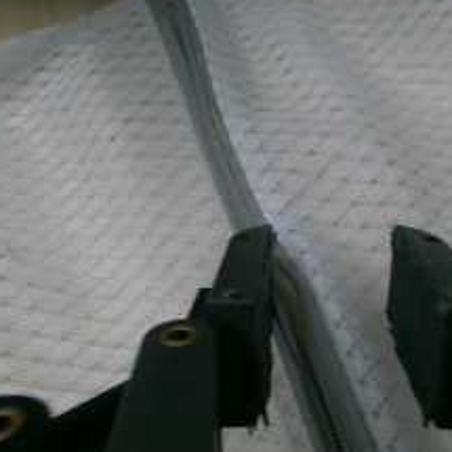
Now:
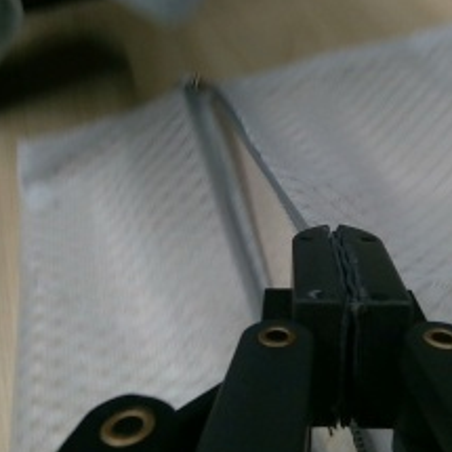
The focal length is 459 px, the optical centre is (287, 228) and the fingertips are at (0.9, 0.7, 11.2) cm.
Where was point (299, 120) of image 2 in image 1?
[278, 27]
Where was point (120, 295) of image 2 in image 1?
[79, 242]
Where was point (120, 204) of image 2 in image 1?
[72, 131]
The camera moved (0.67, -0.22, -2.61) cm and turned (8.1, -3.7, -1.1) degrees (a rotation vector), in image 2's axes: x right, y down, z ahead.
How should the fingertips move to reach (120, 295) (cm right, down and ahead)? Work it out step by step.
In image 1: (79, 242)
Lens distortion: small
With the camera's turn undone = (79, 242) rotated by (-8.1, 3.7, 1.1) degrees = (110, 303)
Disparity in x = 110 - 120 = -10 px
Pixels from centre = 110 - 287 = -177 px
Depth = (focal length · move right - pixels from centre · move ahead) / disparity = (459 · 0.67 - (-177) · (-2.61)) / (-10) = (307.53 - 461.97) / (-10) = -154.44 / (-10) = 15.4 cm
Right of the camera = (x - centre x) · depth / focal length = (120 - 287) · 15.4 / 459 = -5.6 cm
Down from the camera = (y - centre y) · depth / focal length = (295 - 228) · 15.4 / 459 = 2.2 cm
Offset = (right, down, depth) - fingertips = (-5.6, 2.2, 15.4) - (0.9, 0.7, 11.2) = (-6.5, 1.5, 4.2) cm
Between the fingers? no
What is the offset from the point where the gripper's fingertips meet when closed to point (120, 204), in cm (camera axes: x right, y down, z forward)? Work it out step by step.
In image 1: (72, 131)
Lens distortion: small
With the camera's turn undone = (72, 131) rotated by (-8.1, 3.7, 1.1) degrees = (112, 195)
Disparity in y = 195 - 204 = -9 px, too small to triangulate
Depth by eye ≈ 17.9 cm
Right of the camera = (x - centre x) · depth / focal length = (120 - 287) · 17.9 / 459 = -6.5 cm
Down from the camera = (y - centre y) · depth / focal length = (204 - 228) · 17.9 / 459 = -0.9 cm
Offset = (right, down, depth) - fingertips = (-6.5, -0.9, 17.9) - (0.9, 0.7, 11.2) = (-7.4, -1.6, 6.7) cm
Between the fingers? no
